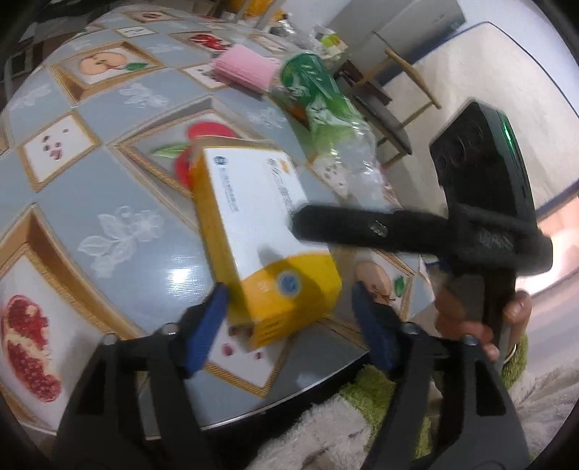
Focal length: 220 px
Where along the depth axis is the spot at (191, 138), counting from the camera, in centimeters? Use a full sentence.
From the lens, the spot at (191, 138) is about 16.7 cm away.
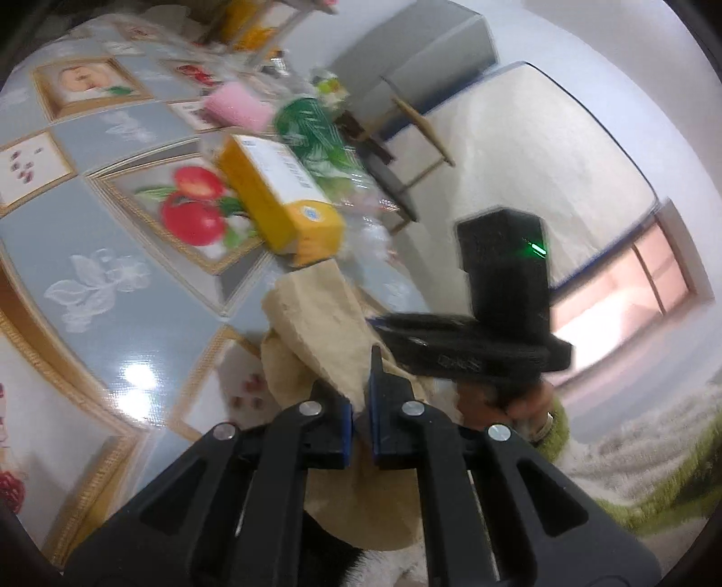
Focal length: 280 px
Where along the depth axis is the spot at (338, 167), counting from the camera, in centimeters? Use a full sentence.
From the lens, the spot at (338, 167) is about 25.7 cm away.
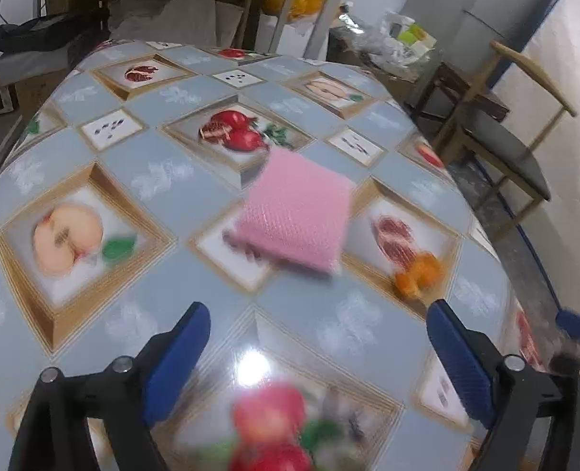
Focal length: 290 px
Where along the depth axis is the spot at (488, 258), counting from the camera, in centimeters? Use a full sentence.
From the lens, the spot at (488, 258) is about 28.7 cm away.
